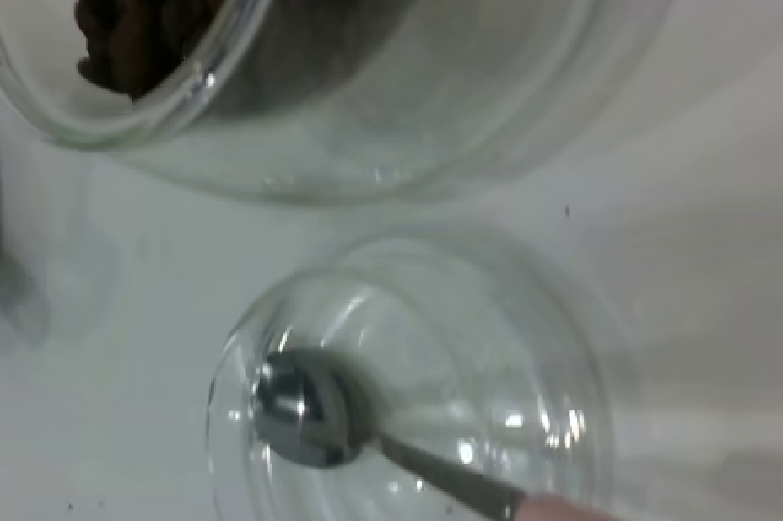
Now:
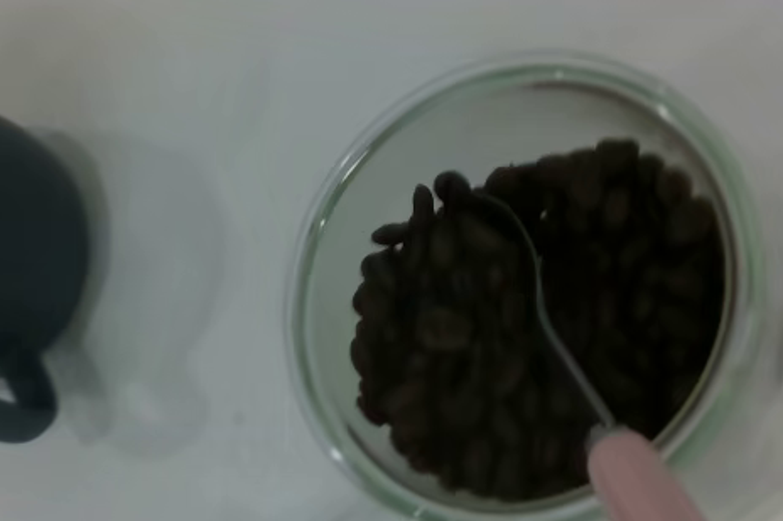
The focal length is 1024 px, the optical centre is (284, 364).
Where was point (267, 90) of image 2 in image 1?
out of view
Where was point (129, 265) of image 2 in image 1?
[15, 150]
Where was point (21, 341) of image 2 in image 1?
out of view
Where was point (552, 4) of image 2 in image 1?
out of view
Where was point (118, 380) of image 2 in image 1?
[44, 267]
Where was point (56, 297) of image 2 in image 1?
out of view
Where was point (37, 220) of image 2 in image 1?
out of view
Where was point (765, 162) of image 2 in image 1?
out of view
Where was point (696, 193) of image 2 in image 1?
out of view
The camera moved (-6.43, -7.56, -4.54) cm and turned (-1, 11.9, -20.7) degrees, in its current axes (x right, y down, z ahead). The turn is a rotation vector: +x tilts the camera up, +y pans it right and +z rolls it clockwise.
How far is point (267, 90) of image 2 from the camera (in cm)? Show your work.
In image 1: out of view, so can't triangulate
Depth by eye ≈ 32.2 cm
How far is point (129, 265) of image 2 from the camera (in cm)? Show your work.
In image 1: (15, 150)
Lens distortion: small
With the camera's turn undone = (15, 150) rotated by (1, -11.9, 20.7) degrees = (-118, -12)
Parallax in y = -12 - 265 = -277 px
Pixels from centre = -12 - 364 = -376 px
Depth = (focal length · move down - pixels from centre · move ahead) / parallax = (1024 · (-7.56) - (-376) · (-4.54)) / (-277) = (-7741.44 - 1707.04) / (-277) = -9448.48 / (-277) = 34.1 cm
